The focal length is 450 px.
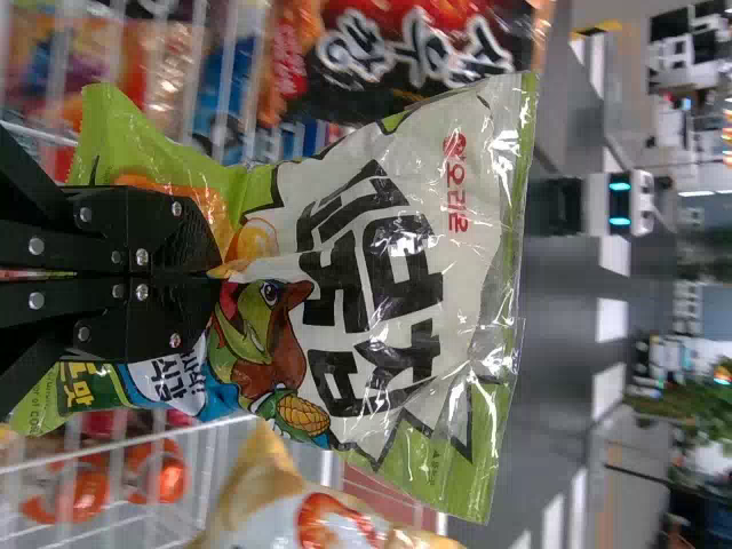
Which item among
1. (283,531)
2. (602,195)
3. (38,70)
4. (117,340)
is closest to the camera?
(117,340)

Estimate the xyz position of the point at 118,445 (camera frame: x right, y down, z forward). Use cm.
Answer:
(-22.6, 15.6, 39.9)

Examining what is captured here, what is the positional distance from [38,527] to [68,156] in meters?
0.327

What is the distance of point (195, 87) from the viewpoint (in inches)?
15.26

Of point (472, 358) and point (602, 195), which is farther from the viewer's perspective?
point (602, 195)

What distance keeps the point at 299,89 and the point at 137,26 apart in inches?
7.26

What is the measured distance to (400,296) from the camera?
146mm

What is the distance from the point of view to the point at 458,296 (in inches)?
5.86

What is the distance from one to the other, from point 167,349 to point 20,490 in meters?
0.359

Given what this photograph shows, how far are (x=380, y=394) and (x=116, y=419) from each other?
13.62 inches

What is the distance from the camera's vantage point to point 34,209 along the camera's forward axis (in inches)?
4.12

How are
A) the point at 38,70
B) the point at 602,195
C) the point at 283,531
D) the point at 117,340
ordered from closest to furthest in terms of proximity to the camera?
the point at 117,340 → the point at 283,531 → the point at 38,70 → the point at 602,195

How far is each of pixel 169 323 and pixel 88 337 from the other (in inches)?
1.11

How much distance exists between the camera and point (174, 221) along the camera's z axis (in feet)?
0.475

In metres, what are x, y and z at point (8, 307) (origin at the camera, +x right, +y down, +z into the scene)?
(-0.077, 0.008, 0.095)

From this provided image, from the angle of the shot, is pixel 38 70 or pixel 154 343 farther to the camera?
pixel 38 70

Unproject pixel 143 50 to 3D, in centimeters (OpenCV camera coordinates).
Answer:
(-18.9, -18.4, 37.2)

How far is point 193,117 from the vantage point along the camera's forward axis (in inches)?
15.30

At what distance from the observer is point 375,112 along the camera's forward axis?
311 millimetres

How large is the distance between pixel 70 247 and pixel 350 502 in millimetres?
255

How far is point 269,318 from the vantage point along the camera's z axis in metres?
0.161

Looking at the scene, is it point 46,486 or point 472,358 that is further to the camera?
point 46,486

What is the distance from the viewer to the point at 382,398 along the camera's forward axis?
151 mm
